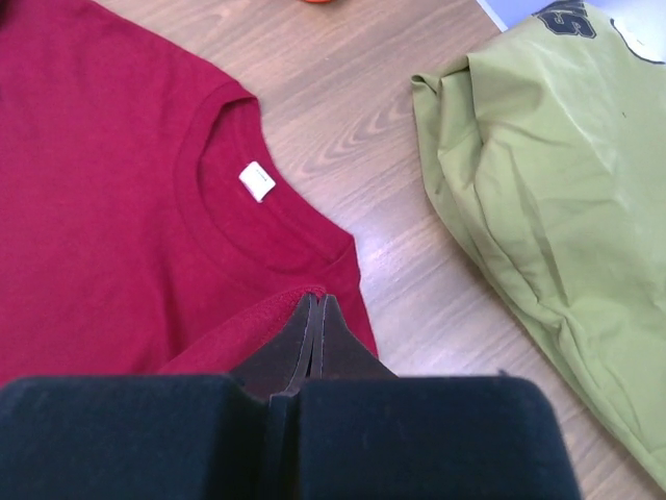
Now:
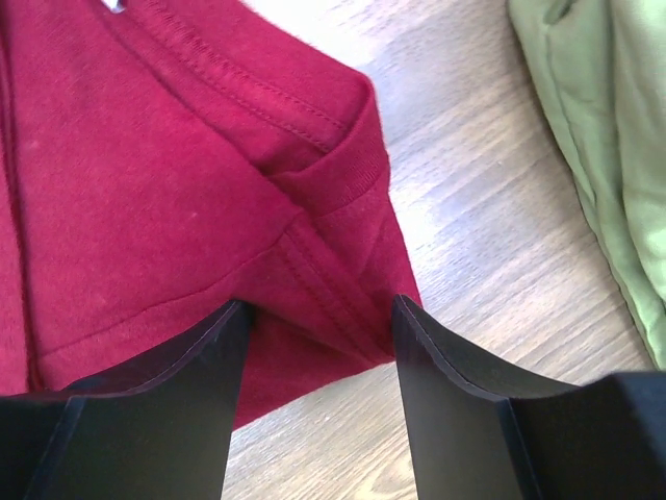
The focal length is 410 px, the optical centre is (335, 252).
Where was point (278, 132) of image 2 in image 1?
[325, 245]
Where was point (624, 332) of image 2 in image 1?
[532, 349]
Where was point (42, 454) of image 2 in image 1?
on the gripper
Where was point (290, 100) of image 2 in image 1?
[331, 231]
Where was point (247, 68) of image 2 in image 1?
[312, 220]
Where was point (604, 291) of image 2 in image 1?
[510, 322]
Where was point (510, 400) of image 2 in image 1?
on the gripper
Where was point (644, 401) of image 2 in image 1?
on the gripper
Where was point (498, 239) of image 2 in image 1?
[440, 292]
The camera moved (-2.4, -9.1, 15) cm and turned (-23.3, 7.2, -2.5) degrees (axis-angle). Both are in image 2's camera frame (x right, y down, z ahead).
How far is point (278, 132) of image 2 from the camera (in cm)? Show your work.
In image 1: (325, 245)
Lens distortion: small
Corrected for the turn = (325, 245) rotated by (23.3, -7.2, 2.5) degrees = (273, 64)
Parallax in y = 64 - 132 = -68 px
Pixels from centre = 64 - 252 = -188 px
Depth = (focal length × move down - pixels from centre × move ahead) / parallax = (410 × (-9.1) - (-188) × 15) / (-68) = (-3731 - (-2820)) / (-68) = -911 / (-68) = 13.4 cm
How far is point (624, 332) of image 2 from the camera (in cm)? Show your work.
In image 1: (532, 349)
Lens distortion: small
Corrected for the turn = (532, 349) rotated by (23.3, -7.2, 2.5) degrees = (469, 186)
Parallax in x = 469 - 624 = -155 px
Pixels from centre = 469 - 335 = 134 px
Depth = (focal length × move right - pixels from centre × move ahead) / parallax = (410 × (-2.4) - 134 × 15) / (-155) = (-984 - 2010) / (-155) = -2994 / (-155) = 19.3 cm
